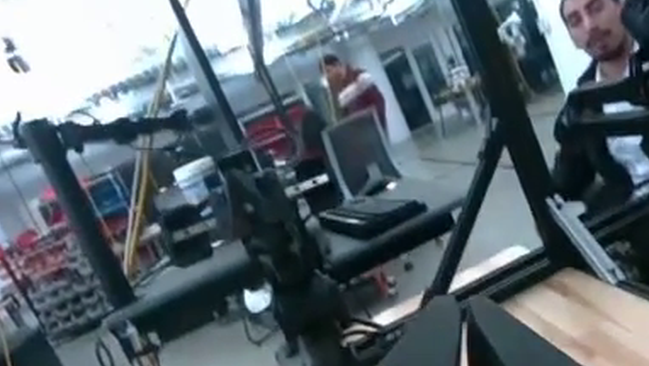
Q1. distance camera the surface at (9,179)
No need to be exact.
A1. Close to 3.7 m.

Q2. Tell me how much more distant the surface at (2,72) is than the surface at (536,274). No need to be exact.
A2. The surface at (2,72) is 2.9 m farther back.

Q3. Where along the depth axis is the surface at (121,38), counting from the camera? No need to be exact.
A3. About 3.6 m from the camera.

